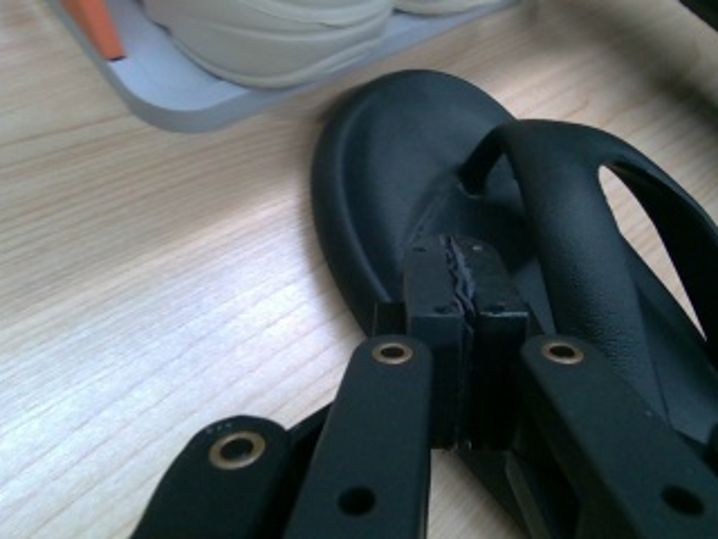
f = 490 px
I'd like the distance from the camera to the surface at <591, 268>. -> 5.3 in
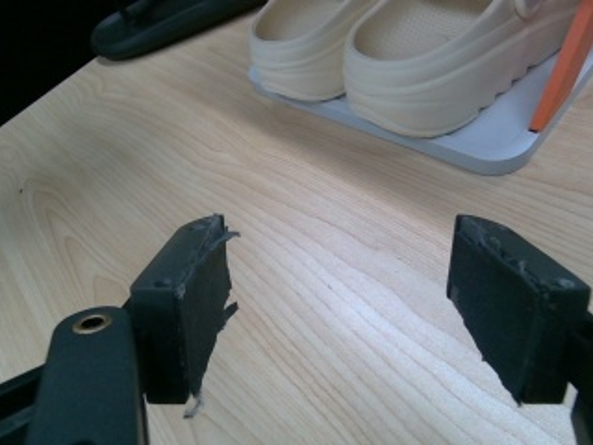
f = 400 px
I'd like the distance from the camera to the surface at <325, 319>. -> 8.3 in
